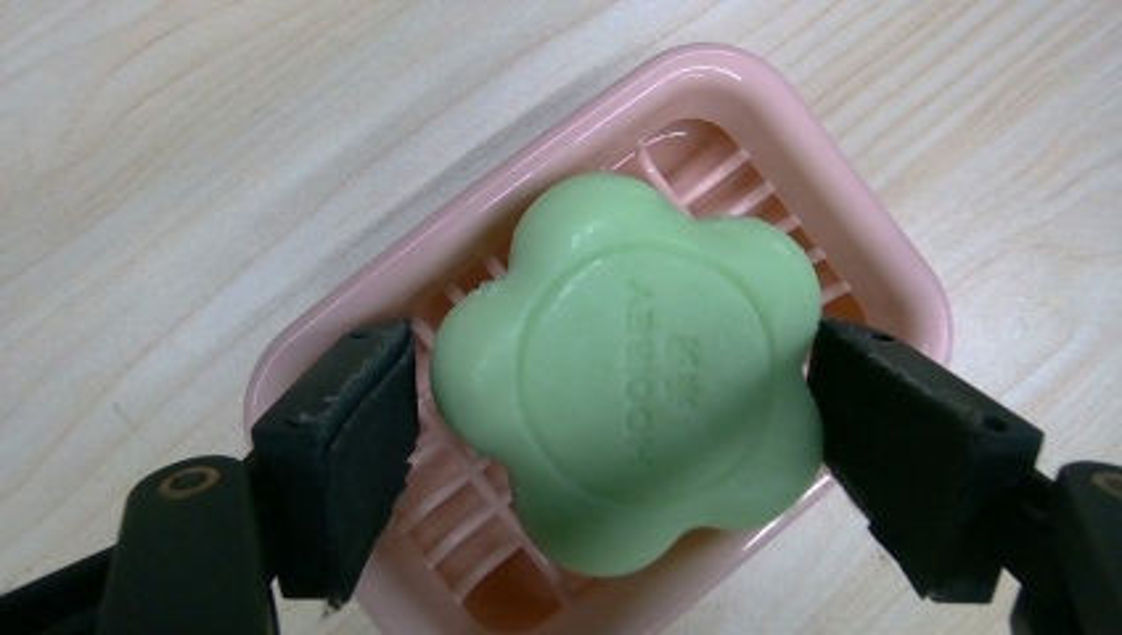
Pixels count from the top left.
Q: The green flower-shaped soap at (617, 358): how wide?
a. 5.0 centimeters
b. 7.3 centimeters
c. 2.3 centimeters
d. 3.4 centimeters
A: a.
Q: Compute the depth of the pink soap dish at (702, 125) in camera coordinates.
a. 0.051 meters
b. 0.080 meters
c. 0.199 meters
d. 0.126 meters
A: d.
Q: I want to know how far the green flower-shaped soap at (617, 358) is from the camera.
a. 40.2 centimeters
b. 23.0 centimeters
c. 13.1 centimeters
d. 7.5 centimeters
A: d.
